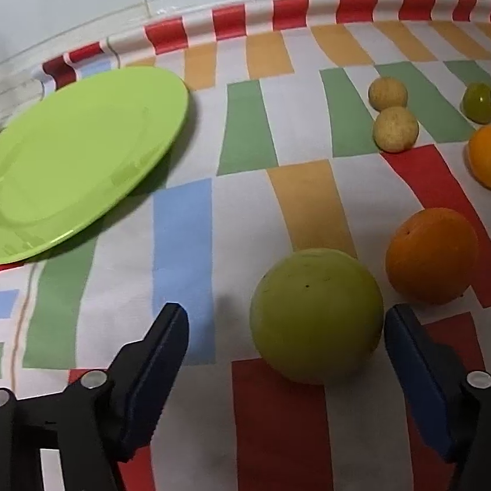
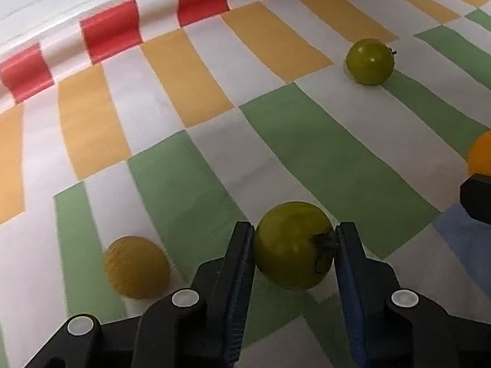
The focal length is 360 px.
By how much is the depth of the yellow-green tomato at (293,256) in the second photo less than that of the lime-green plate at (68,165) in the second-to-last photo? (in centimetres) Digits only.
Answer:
13
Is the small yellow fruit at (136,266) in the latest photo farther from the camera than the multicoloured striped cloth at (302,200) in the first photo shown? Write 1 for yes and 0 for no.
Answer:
0
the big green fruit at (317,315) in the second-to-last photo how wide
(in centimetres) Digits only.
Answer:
4
